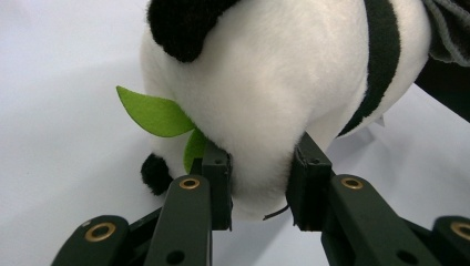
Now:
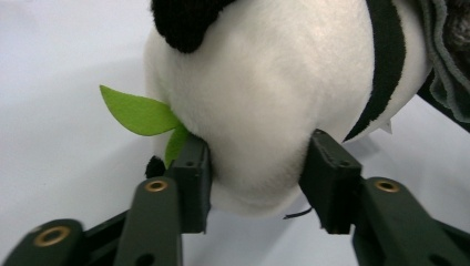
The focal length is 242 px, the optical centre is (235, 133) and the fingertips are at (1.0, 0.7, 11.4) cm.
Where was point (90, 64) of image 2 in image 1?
[85, 64]
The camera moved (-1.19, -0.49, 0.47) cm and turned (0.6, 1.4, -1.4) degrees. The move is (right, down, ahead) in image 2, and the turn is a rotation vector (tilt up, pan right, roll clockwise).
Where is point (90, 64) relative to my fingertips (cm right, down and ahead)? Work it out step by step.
Match in image 1: (85, 64)
Lens distortion: small
With the camera's turn undone = (85, 64) rotated by (-0.6, -1.4, 1.4) degrees = (79, 62)
Disparity in x = 79 - 90 = -11 px
Pixels from centre = 79 - 235 = -156 px
Depth = (focal length * move right - pixels from centre * move ahead) / disparity = (242 * (-1.19) - (-156) * 0.47) / (-11) = (-287.98 - (-73.32)) / (-11) = -214.66 / (-11) = 19.5 cm
Right of the camera = (x - centre x) * depth / focal length = (90 - 235) * 19.5 / 242 = -11.7 cm
Down from the camera = (y - centre y) * depth / focal length = (64 - 133) * 19.5 / 242 = -5.6 cm
From the fingertips = (right, down, depth) - fingertips = (-11.7, -5.6, 19.5) - (1.0, 0.7, 11.4) = (-12.7, -6.3, 8.1) cm
Between the fingers? no
